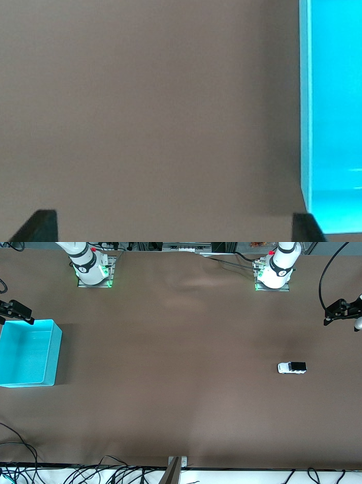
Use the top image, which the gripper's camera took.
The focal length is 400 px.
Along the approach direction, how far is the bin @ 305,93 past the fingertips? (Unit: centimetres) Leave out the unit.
37.4

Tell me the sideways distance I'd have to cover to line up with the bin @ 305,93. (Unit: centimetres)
right 15.0

